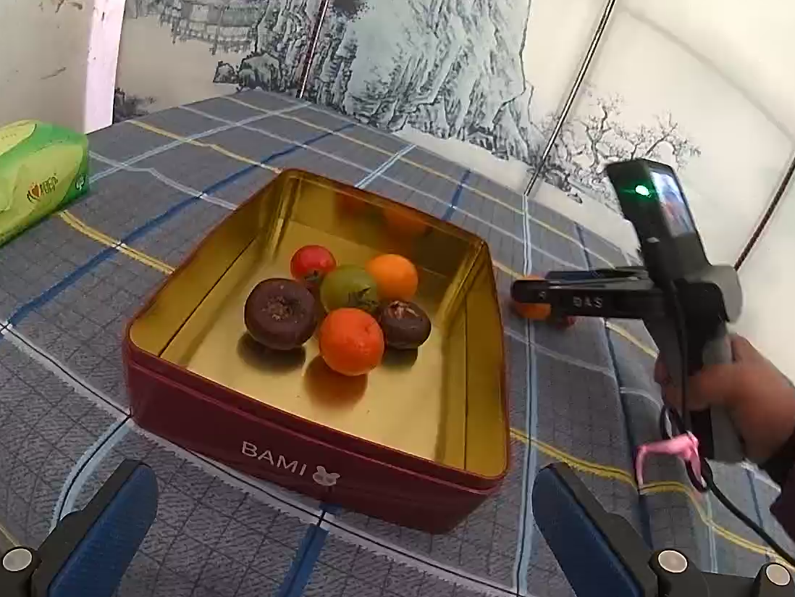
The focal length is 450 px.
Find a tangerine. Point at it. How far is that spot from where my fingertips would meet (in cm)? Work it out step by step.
Where the fingertips would meet: at (342, 448), depth ≈ 13.1 cm
Tangerine: at (351, 341), depth ≈ 24.1 cm
Forward = object depth − fingertip depth = 24.1 − 13.1 = 11.0 cm
Right of the fingertips ≈ 0.5 cm
Down from the fingertips ≈ -3.0 cm
Straight-line distance = √(forward² + right² + down²) = √(11.0² + 0.5² + (-3.0)²) = 11.4 cm
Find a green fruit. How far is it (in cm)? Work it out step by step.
Location: (347, 285)
Edges: (320, 287), (376, 289)
Span in the image = √((376 − 320)² + (289 − 287)²) = 56 px
Real span ≈ 3.6 cm
Depth = focal length × real span / span in the image = 450 × 3.6 / 56 = 28.9 cm
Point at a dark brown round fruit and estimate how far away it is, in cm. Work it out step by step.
Location: (279, 309)
Edges: (244, 314), (316, 314)
Span in the image = 316 − 244 = 72 px
Real span ≈ 4.1 cm
Depth = focal length × real span / span in the image = 450 × 4.1 / 72 = 25.6 cm
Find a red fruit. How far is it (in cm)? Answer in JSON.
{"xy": [311, 263], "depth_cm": 29.4}
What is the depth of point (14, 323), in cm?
21.1
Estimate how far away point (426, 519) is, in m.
0.189
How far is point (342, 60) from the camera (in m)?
0.744
